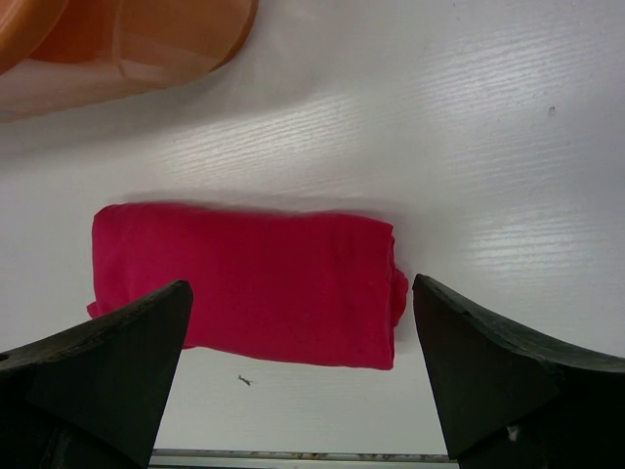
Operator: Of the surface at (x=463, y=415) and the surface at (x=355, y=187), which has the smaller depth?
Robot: surface at (x=463, y=415)
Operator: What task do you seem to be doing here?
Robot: folding or handling a cloth
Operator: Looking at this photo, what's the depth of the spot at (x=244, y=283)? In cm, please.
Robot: 25.2
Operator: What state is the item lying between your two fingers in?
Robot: folded into a rectangle
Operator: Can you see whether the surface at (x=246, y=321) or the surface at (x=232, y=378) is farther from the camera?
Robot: surface at (x=232, y=378)
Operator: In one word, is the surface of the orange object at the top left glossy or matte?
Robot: glossy
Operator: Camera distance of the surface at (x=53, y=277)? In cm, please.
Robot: 34.0
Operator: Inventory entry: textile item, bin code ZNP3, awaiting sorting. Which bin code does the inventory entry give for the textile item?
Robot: ZNP3
